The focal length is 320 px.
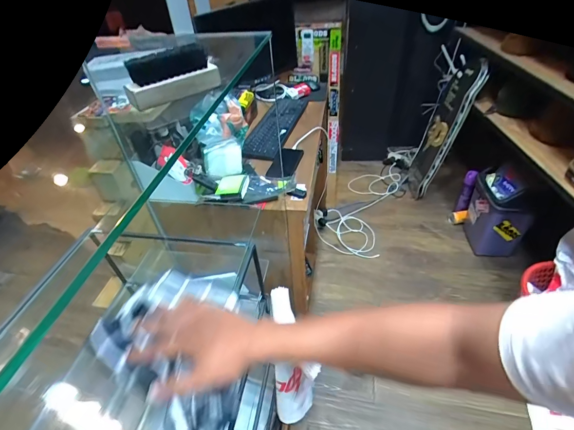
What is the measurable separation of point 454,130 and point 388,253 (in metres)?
0.712

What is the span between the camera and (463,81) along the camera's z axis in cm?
157.6

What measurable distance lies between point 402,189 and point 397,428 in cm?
139.3

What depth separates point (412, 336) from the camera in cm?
35.2

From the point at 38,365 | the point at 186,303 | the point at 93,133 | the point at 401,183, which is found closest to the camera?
the point at 186,303

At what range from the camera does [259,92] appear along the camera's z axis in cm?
148.1

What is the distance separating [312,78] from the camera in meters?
1.551

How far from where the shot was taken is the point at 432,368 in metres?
0.335

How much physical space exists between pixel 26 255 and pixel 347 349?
7.226 ft

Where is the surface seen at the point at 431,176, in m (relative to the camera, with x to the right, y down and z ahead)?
(0.838, -0.222, 1.856)

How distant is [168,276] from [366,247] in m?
1.363

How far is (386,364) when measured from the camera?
1.171 feet

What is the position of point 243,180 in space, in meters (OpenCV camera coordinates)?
(-0.117, -0.093, 0.863)

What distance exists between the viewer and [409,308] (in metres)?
0.363

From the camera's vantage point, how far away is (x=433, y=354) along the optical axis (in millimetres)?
337

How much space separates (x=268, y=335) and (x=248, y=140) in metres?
0.832

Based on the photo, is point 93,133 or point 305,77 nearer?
point 93,133

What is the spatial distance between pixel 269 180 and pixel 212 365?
559mm

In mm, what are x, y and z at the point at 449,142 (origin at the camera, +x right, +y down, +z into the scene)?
(857, -385, 1692)

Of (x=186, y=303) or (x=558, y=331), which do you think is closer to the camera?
(x=558, y=331)

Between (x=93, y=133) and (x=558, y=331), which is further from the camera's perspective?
(x=93, y=133)

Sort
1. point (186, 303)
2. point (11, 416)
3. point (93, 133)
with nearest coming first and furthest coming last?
point (186, 303)
point (93, 133)
point (11, 416)

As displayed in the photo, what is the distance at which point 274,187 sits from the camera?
864 millimetres
